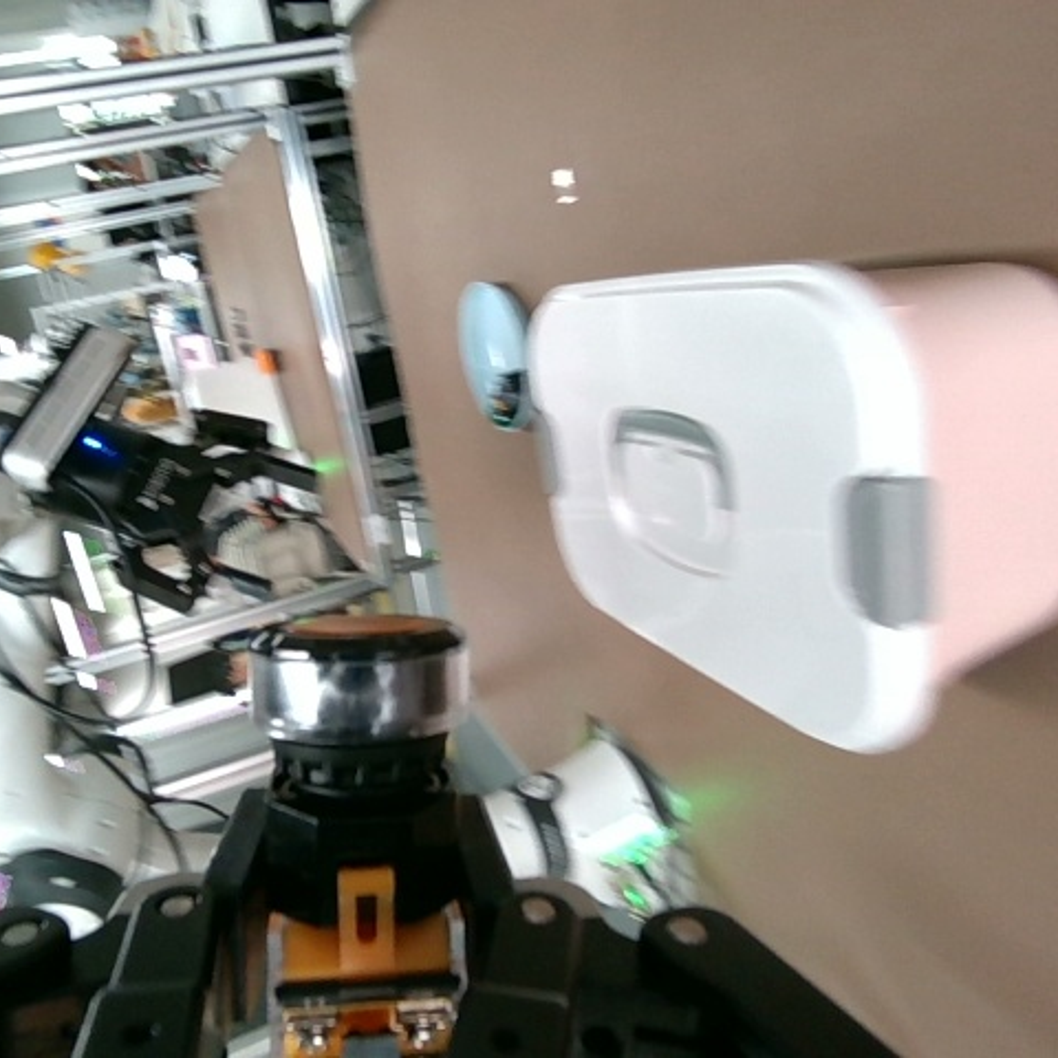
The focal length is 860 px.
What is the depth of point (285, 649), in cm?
14.5
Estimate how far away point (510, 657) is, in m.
1.392
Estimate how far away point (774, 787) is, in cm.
76.4
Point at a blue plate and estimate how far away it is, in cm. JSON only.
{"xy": [490, 309], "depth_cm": 103.2}
